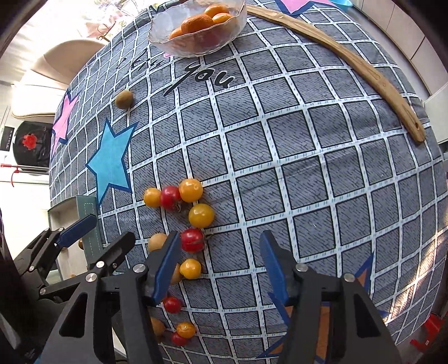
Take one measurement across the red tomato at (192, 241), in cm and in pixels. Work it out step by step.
Real span ≈ 2.2 cm
Edges: (191, 227), (194, 253)
Span in pixels = sqrt((194 - 191)^2 + (253 - 227)^2) = 26 px
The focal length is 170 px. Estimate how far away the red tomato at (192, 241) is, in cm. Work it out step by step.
Distance = focal length * real span / span in pixels = 170 * 2.2 / 26 = 14.4 cm
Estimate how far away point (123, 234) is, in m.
0.131
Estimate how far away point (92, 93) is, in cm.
24.0
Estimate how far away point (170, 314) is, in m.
0.162
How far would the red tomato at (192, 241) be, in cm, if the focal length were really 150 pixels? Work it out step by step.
Distance = focal length * real span / span in pixels = 150 * 2.2 / 26 = 12.7 cm
